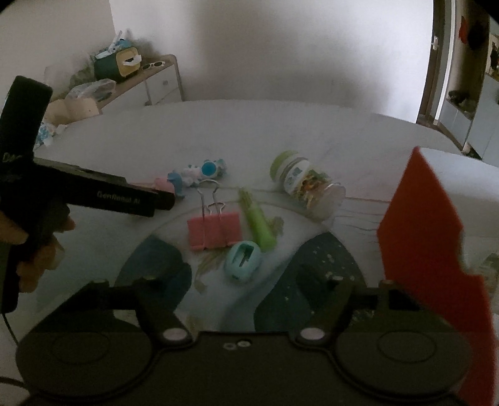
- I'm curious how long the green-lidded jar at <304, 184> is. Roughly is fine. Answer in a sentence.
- My estimate is 0.09 m.
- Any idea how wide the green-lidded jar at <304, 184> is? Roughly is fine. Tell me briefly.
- Approximately 0.04 m.
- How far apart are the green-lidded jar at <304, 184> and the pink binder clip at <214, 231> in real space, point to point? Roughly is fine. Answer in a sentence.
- That's roughly 0.10 m.
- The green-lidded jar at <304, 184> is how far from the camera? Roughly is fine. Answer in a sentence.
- Its depth is about 0.22 m.
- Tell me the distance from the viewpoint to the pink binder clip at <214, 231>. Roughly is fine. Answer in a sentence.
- That's 0.22 m.
